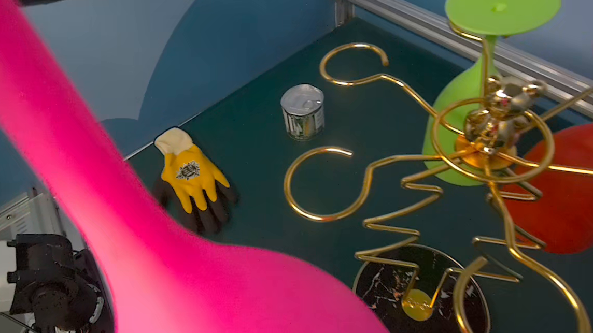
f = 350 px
If a printed copy of the photo were rotated by 180 degrees twice, where would the glove be, right or left?
left

Which vertical edge of the frame is not the closest one to the glove, left or right?
right

